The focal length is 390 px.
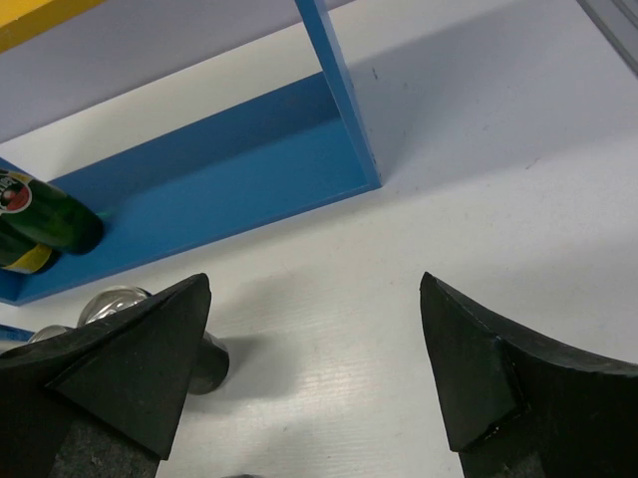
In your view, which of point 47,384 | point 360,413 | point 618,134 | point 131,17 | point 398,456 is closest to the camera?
point 47,384

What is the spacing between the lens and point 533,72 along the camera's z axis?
1.391 ft

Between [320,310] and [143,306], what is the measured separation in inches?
11.16

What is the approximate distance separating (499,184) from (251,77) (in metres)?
0.380

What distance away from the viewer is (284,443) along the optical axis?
1.114 ft

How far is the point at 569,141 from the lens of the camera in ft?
1.235

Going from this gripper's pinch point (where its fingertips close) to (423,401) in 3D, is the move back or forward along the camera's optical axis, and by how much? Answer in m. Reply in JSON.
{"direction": "forward", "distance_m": 0.171}

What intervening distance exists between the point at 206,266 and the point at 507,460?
1.343 ft

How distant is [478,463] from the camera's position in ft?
0.298

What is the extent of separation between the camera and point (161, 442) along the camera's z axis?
10.8 cm

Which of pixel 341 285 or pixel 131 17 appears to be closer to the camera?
pixel 341 285

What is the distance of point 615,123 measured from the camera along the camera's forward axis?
370mm

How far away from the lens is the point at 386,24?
0.530 metres

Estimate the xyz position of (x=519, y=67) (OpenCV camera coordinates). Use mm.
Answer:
(214, -189, 432)

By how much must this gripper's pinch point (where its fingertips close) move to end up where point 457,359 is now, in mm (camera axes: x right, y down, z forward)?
(40, 14, -45)

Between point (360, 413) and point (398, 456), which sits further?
point (360, 413)

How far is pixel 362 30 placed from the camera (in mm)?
540

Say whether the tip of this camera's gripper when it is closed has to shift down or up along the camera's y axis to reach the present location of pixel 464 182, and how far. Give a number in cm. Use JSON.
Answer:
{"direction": "up", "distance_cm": 7.3}

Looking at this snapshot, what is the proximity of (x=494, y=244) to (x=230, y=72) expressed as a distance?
1.496 ft

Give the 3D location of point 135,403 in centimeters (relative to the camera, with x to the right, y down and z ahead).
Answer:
(-4.6, 4.0, 9.3)

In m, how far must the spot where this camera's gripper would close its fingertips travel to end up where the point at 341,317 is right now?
0.232

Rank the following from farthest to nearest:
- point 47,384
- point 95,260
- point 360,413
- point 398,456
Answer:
1. point 95,260
2. point 360,413
3. point 398,456
4. point 47,384

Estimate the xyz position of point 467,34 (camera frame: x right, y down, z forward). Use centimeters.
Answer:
(17.2, -24.9, 47.7)

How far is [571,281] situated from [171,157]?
48.8 cm

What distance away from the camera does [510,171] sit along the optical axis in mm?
382

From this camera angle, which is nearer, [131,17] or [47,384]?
[47,384]

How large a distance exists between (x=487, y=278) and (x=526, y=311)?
0.041 meters
